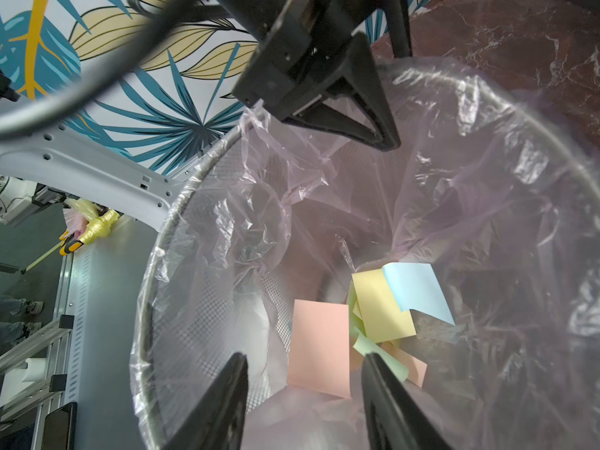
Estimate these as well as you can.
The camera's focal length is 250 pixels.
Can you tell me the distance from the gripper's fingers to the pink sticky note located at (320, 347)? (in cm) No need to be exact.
13
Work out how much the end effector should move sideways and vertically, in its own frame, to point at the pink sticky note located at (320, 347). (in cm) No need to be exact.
right 1, then down 10
